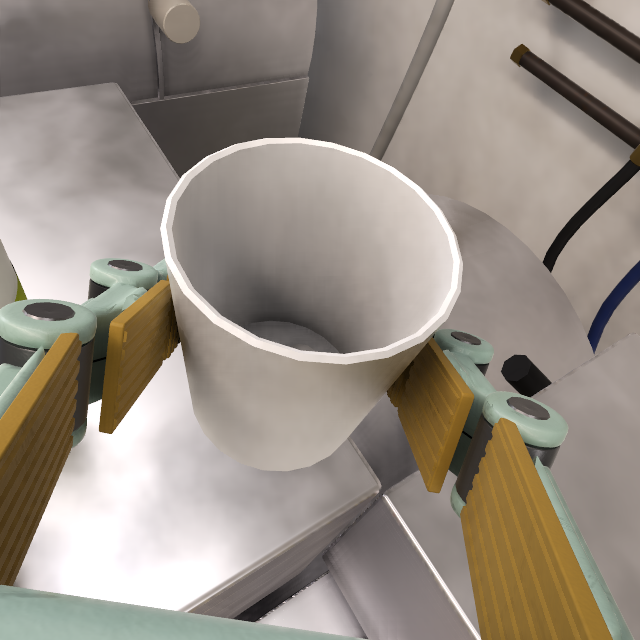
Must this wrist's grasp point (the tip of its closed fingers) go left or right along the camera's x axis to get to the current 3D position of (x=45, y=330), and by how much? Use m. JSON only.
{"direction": "left", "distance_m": 0.049}

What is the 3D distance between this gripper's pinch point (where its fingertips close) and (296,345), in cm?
3.8

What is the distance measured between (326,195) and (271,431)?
8.8 cm

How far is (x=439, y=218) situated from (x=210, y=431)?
0.12 m

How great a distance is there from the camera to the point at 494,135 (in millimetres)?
1306

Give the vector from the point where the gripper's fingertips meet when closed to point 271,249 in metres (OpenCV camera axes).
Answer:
(-0.009, -0.032, 0.010)

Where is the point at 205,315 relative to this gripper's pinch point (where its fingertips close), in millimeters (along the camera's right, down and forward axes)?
(-17, -4, -73)

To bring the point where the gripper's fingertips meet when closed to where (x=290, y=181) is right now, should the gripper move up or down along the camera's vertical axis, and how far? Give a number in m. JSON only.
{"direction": "up", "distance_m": 0.053}

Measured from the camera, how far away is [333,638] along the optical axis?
0.03 meters

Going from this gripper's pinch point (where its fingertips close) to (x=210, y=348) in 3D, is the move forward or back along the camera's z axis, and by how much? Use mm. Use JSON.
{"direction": "back", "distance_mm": 60}

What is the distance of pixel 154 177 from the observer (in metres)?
0.43

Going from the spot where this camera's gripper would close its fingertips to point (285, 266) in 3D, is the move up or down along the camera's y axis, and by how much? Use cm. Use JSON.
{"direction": "up", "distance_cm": 2.6}

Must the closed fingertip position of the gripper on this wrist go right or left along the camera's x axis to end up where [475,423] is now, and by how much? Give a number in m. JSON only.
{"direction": "right", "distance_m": 0.056}

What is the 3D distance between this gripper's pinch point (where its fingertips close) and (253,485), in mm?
139

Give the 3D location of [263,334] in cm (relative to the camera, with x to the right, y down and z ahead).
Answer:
(-2.7, 0.7, 24.3)

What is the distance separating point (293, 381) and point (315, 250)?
0.09 metres

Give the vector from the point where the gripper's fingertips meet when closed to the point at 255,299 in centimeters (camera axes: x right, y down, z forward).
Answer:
(-1.8, -1.2, 3.2)

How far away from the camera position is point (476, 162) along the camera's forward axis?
4.536 ft

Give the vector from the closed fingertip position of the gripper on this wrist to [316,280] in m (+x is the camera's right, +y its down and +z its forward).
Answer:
(0.010, -0.020, 0.025)

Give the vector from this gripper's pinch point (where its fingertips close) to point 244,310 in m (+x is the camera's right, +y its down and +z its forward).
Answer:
(-0.024, -0.007, 0.034)
